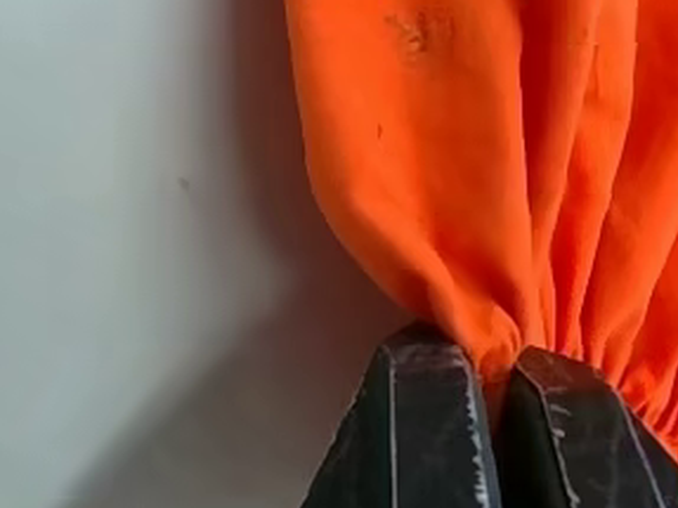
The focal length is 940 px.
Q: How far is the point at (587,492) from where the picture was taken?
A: 66 millimetres.
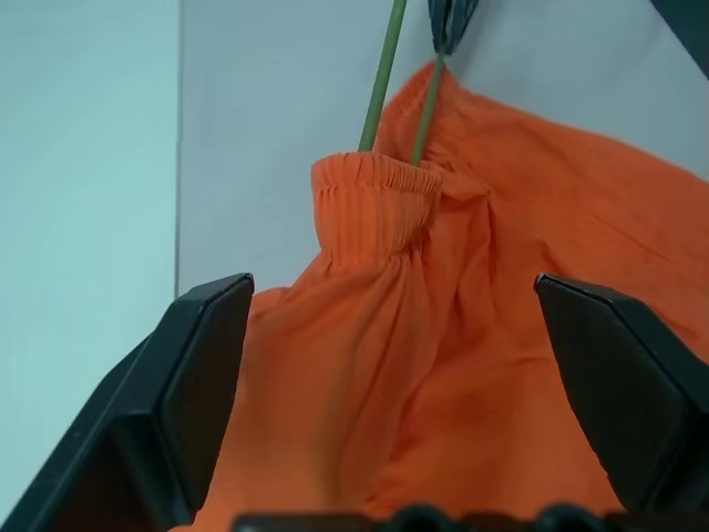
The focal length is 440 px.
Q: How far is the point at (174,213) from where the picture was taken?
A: 390 millimetres.
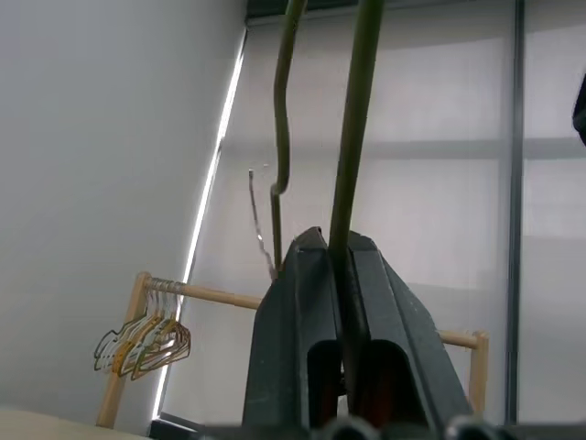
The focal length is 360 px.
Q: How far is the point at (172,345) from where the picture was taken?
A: 873 millimetres.
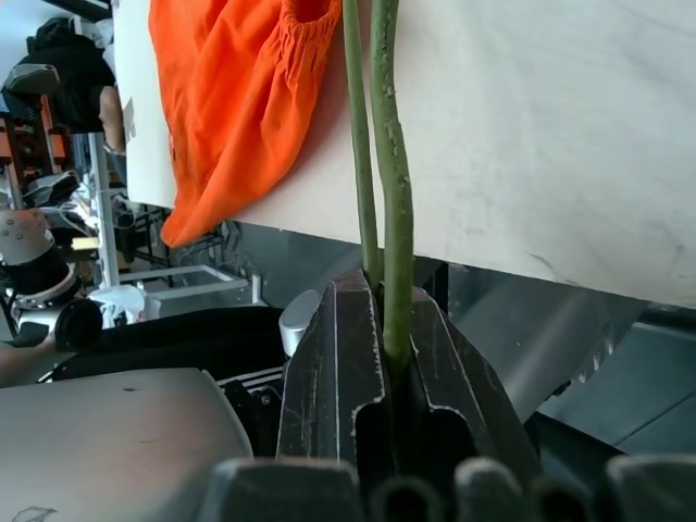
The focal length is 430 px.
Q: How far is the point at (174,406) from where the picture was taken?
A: 298 millimetres.
